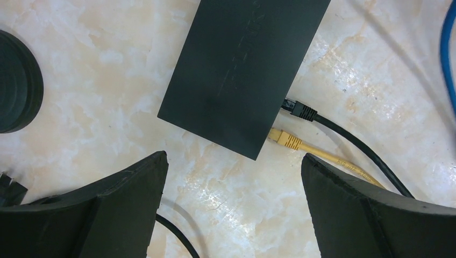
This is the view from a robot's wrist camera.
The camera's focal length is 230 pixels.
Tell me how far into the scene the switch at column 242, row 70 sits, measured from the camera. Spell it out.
Two hundred millimetres
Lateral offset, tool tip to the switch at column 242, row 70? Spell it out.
Nine millimetres right
